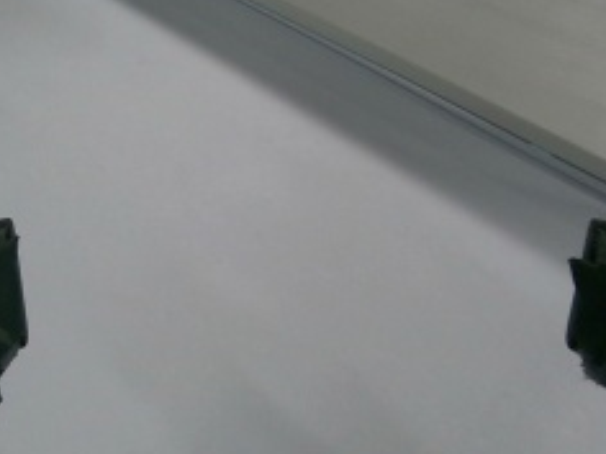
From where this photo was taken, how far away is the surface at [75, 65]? About 10.7 inches.
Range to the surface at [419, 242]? About 8.6 inches.
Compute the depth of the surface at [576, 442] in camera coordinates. About 7.0 inches.
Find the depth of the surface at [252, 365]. About 7.3 inches.
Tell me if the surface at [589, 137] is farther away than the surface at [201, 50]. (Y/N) N.
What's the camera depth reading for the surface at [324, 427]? About 6.9 inches.
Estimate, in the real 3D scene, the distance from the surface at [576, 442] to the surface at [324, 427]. About 2.9 inches.
